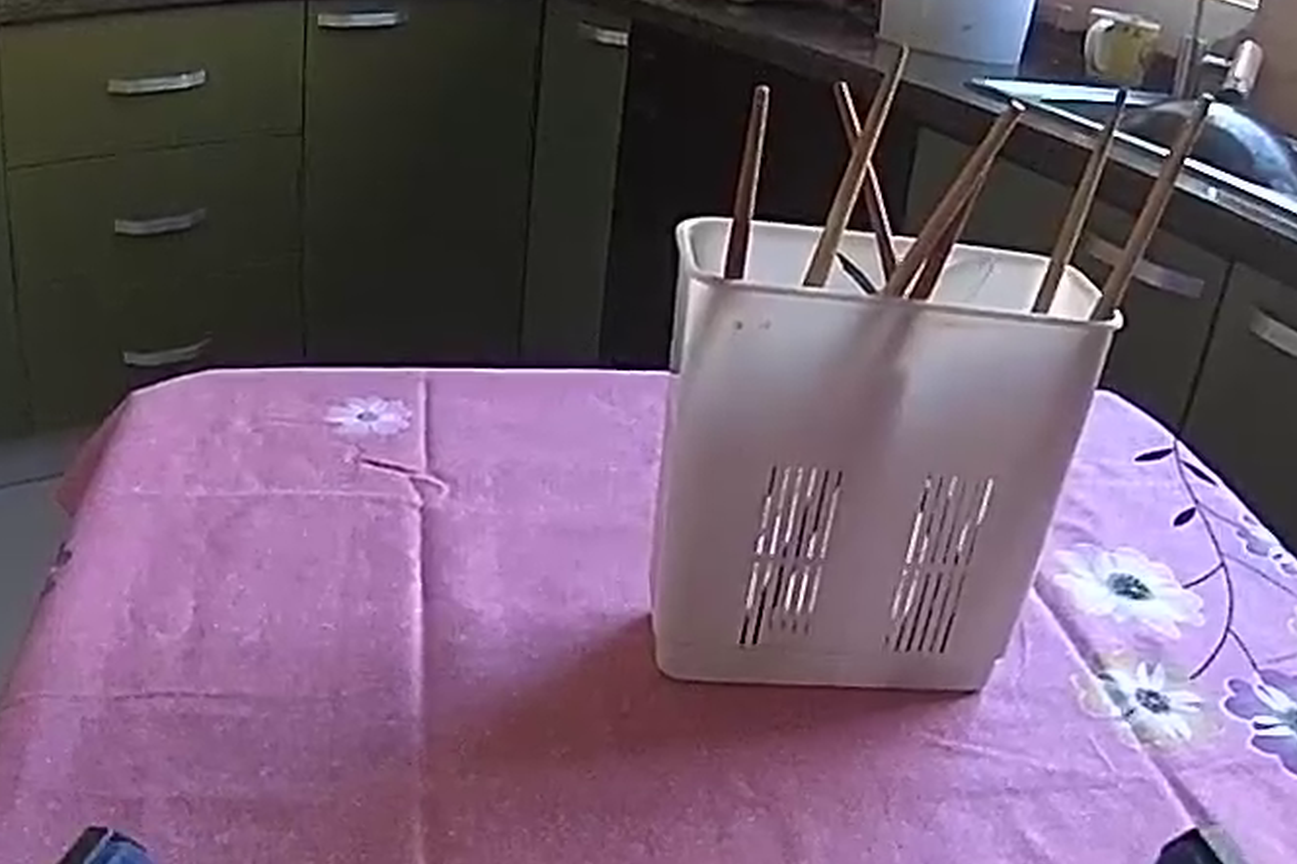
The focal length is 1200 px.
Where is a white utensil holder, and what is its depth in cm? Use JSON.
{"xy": [861, 461], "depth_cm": 39.0}
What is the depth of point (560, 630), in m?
0.459
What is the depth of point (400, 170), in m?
1.868
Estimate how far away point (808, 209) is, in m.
1.388
